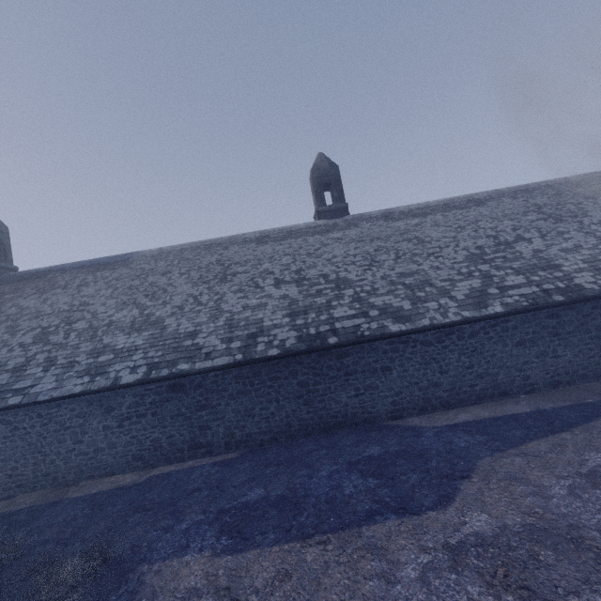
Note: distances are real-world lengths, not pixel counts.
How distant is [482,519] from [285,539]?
137 inches

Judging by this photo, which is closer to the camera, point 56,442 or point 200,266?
point 56,442

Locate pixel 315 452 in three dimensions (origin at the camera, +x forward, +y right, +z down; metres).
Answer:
(8.83, 0.43, 4.46)

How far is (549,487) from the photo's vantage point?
5629 millimetres

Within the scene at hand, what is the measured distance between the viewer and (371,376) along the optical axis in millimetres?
10109

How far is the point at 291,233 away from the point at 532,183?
46.6 ft

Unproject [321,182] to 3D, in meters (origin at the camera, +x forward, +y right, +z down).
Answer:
(17.14, 1.21, -6.72)

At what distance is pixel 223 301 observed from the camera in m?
12.3

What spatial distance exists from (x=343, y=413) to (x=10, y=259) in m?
20.3

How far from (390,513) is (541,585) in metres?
2.34

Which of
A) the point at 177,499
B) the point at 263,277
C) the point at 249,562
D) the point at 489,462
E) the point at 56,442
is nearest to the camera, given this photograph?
the point at 249,562

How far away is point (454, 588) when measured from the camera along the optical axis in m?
4.07

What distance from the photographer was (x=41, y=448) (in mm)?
9750

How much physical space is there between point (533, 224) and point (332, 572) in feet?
52.8

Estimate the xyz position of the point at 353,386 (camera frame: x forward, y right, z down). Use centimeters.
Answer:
(1008, 178, 288)

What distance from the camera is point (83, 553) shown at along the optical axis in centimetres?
557

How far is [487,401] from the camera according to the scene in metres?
10.1

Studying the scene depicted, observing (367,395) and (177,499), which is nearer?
(177,499)

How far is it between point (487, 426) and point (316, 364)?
5.18 metres

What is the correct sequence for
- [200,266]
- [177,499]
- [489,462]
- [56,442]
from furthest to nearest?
[200,266]
[56,442]
[177,499]
[489,462]

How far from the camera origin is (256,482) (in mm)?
7746

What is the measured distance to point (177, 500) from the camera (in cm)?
759

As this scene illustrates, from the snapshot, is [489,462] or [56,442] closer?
[489,462]
